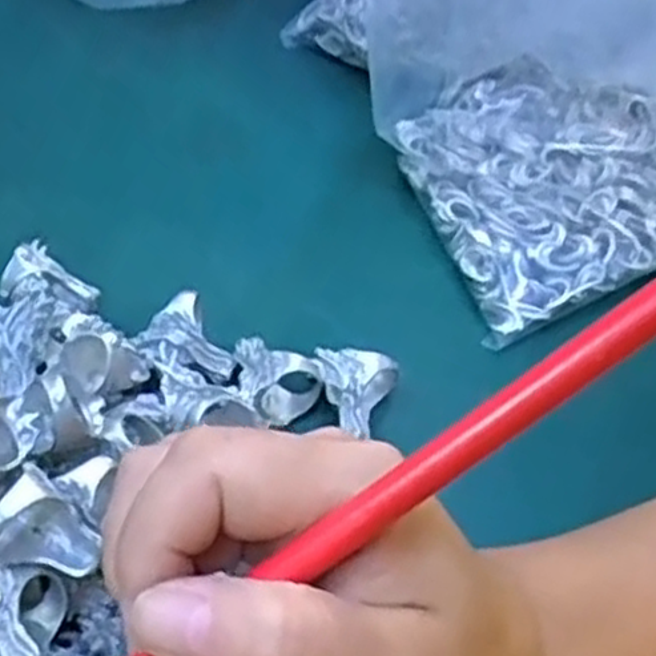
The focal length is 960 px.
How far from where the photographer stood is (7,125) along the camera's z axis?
453mm

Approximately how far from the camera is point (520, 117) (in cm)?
43.5

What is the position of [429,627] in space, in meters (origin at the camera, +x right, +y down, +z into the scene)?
(0.021, 0.061, 0.193)

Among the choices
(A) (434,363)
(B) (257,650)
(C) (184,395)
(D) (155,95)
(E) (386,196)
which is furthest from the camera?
(D) (155,95)

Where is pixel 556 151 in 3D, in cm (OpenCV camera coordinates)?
(9.7, -7.5, 41.4)

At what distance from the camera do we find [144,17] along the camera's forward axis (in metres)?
0.489

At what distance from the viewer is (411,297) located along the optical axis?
1.321 feet

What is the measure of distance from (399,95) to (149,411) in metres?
0.201

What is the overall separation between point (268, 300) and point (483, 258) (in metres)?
0.092

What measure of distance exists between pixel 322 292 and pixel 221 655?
23.9cm

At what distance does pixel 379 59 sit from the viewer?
46.1 cm

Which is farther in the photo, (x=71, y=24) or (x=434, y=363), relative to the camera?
(x=71, y=24)

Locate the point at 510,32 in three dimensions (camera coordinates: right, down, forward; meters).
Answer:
(0.083, -0.134, 0.447)

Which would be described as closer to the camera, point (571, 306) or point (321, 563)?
point (321, 563)

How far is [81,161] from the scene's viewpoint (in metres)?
0.453

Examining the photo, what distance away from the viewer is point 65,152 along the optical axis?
0.453 meters

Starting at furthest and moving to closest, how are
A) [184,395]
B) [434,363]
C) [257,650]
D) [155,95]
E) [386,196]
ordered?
[155,95], [386,196], [434,363], [184,395], [257,650]

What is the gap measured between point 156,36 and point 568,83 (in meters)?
0.203

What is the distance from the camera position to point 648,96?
0.416 m

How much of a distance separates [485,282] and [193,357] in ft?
0.411

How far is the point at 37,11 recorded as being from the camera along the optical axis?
19.68 inches

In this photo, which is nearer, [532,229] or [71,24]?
[532,229]
